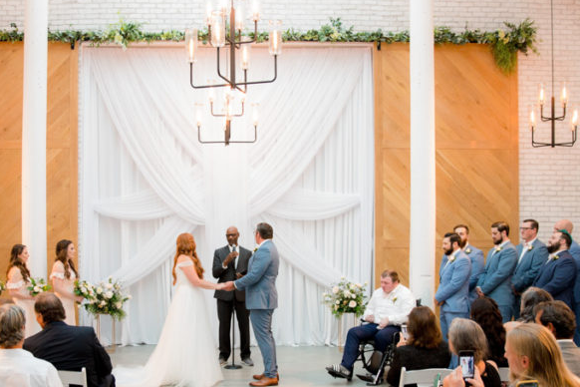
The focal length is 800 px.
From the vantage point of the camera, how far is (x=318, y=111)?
1198cm

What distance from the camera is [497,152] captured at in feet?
39.1

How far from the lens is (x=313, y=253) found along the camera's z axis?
11835 millimetres

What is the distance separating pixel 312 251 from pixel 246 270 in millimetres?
2329

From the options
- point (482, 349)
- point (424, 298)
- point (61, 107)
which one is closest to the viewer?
point (482, 349)

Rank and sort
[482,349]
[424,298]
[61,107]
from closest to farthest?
[482,349]
[424,298]
[61,107]

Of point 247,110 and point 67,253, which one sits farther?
point 247,110

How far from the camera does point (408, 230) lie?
11.7 metres

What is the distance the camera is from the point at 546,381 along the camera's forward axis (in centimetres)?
336

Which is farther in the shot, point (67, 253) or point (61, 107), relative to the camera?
point (61, 107)

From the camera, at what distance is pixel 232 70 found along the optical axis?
21.6 feet

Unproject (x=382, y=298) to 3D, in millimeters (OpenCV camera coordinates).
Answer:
(1014, 1163, 8863)

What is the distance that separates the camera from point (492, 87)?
12011mm

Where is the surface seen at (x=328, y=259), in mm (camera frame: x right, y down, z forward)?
(569, 993, 11977)

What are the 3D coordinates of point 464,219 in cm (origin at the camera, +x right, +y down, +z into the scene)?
(253, 39, 1181)

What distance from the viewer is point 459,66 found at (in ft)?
39.3

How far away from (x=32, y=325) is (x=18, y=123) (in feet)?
10.7

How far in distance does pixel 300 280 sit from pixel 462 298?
3.11m

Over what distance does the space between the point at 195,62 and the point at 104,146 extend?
1.84 metres

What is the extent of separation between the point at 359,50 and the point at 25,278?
237 inches

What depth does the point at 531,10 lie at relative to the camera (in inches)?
482

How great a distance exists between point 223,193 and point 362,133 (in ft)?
7.38

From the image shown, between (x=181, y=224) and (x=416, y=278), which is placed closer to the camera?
(x=416, y=278)
